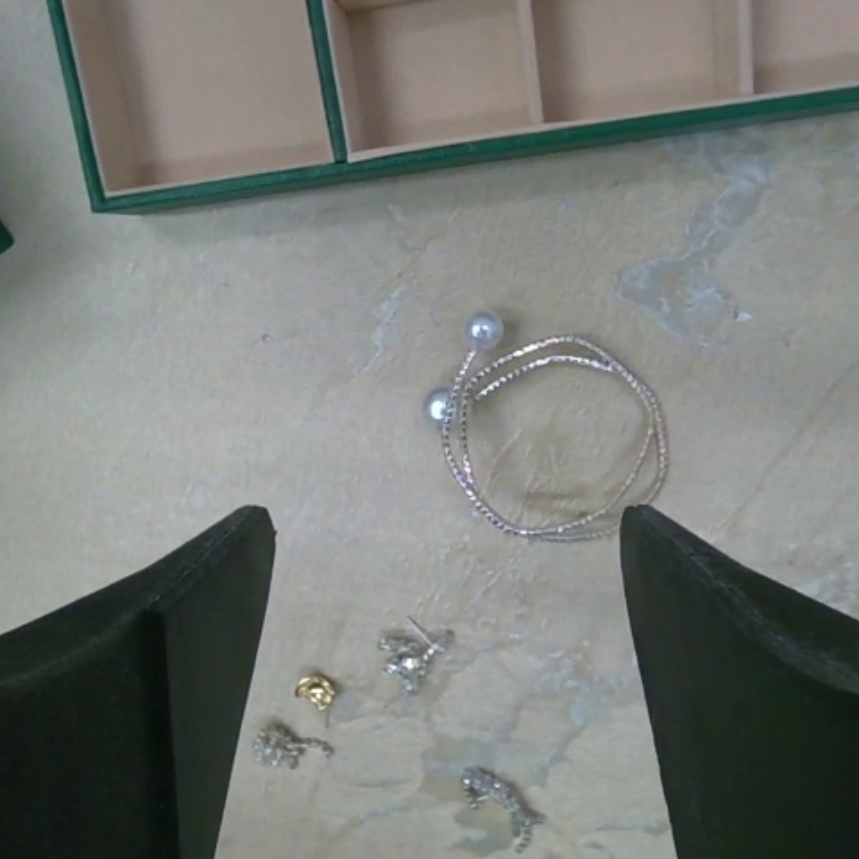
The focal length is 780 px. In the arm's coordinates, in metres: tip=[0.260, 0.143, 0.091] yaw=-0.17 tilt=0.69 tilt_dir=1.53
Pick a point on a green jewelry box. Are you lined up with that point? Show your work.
Green jewelry box: pixel (246, 97)
Spot straight below the gripper: (478, 436)
Offset right in the image ≈ -0.064 m
Offset up in the image ≈ 0.095 m
Image right, in the arm's axes = (cos(yaw), sin(yaw)) = (cos(-0.17), sin(-0.17)) = (0.986, -0.169)
Image up, in the arm's axes = (-sin(yaw), cos(yaw)) = (0.169, 0.986)
Move = offset right × image right + offset up × image up = -0.064 × (0.986, -0.169) + 0.095 × (0.169, 0.986) = (-0.047, 0.104) m
New position = tip + move = (0.260, 0.143) + (-0.047, 0.104) = (0.213, 0.247) m
Distance to move = √((-0.047)² + 0.104²) = 0.114 m
Lined up (within 0.02 m)? 0.114 ≥ 0.02, so no
